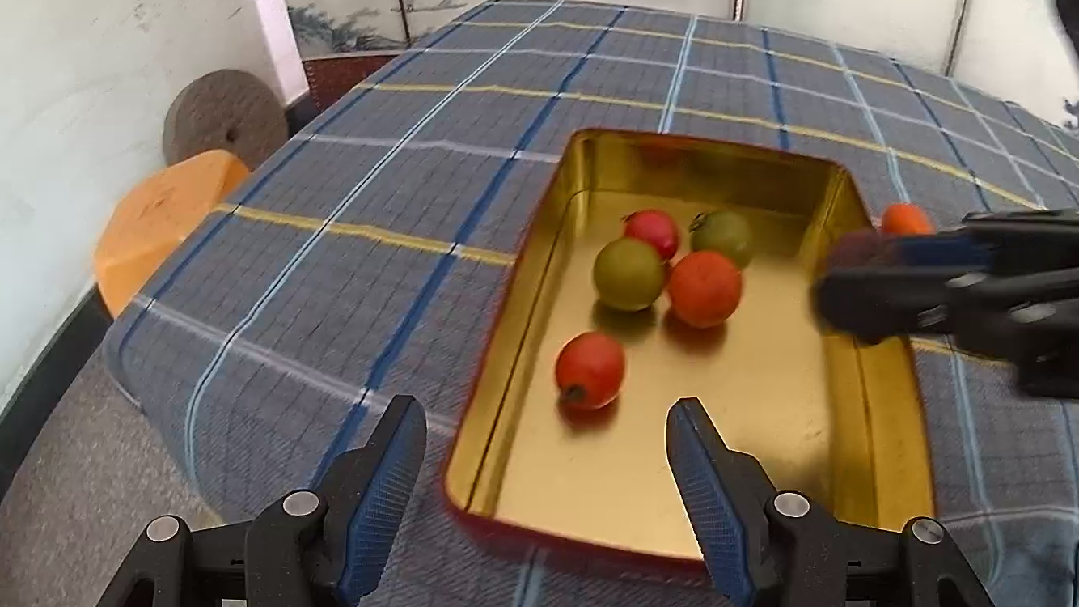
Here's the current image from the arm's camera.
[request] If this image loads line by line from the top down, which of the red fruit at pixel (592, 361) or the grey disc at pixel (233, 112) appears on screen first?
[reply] the grey disc
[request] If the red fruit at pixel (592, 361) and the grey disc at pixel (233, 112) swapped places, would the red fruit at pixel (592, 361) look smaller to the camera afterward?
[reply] yes
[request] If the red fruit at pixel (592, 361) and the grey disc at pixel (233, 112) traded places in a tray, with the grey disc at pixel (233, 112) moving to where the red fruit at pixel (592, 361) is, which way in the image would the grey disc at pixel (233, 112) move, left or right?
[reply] right
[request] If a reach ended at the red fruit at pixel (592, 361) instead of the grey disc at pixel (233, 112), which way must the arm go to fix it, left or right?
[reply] left
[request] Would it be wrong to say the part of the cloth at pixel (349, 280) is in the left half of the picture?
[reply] no
